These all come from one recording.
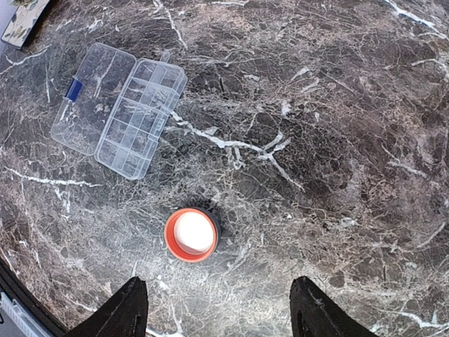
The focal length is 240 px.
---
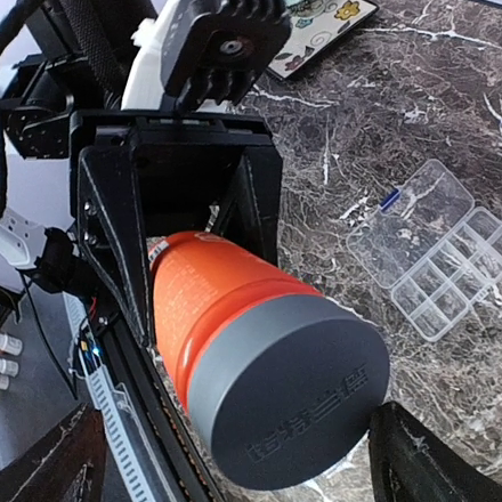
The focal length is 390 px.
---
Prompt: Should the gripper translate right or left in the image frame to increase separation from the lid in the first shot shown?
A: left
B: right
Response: B

